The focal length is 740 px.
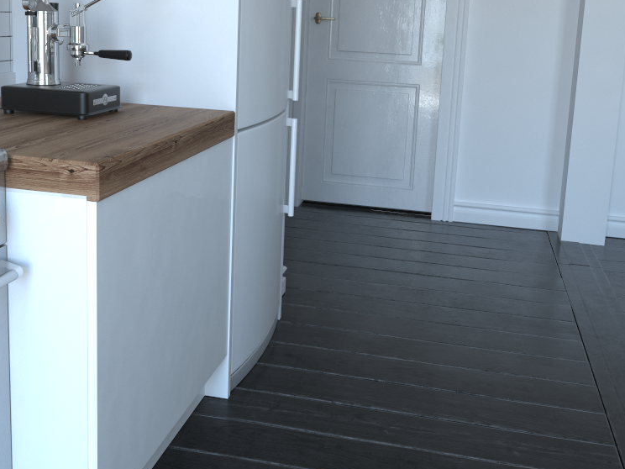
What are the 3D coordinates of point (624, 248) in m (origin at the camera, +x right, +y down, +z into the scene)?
(1.66, 0.07, 3.95)

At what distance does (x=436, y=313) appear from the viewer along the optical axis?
9.91 feet

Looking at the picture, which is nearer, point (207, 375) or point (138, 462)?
point (138, 462)

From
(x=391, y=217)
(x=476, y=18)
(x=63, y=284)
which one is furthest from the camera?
(x=391, y=217)

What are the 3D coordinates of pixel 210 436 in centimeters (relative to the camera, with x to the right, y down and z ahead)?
(-28, 55, 214)

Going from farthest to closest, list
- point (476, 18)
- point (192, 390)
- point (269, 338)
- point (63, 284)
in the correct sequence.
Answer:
point (476, 18) > point (269, 338) > point (192, 390) > point (63, 284)

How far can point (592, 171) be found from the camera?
3.88 metres

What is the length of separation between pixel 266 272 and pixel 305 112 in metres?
2.05

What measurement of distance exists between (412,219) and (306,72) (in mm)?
1066

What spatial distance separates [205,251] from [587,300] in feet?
6.28

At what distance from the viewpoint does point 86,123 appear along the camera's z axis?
69.1 inches

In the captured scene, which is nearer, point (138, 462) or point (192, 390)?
point (138, 462)

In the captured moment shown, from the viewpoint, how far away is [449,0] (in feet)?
12.9

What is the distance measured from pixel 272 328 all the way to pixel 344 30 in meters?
2.13

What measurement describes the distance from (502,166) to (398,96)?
72 centimetres

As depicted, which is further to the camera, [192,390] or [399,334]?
[399,334]

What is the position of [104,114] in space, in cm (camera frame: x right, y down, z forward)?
(-54, -31, 189)

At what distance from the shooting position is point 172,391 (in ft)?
6.14

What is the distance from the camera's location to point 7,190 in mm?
1389

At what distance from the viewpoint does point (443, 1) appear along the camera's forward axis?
4.03 m

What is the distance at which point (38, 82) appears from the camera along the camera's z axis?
1.85 metres

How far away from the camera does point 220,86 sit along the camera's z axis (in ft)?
6.75

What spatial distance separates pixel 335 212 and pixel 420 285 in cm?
119
